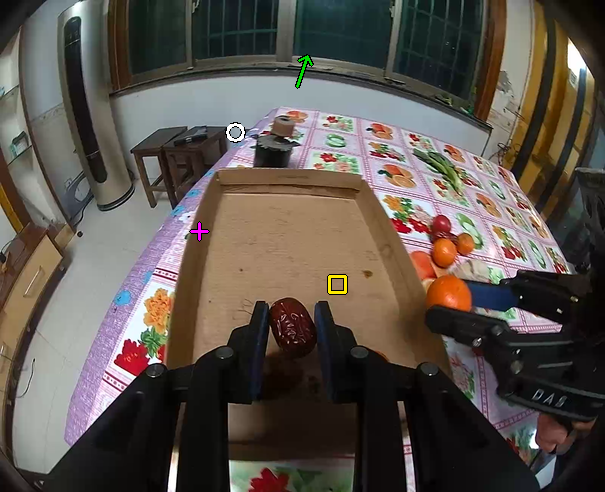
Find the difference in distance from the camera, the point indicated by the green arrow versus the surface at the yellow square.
roughly 82.8 cm
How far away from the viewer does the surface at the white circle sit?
roughly 136.8 cm
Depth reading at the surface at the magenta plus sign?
roughly 22.2 cm
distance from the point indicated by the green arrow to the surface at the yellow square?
roughly 144.6 cm
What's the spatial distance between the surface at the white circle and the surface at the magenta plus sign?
roughly 139.1 cm
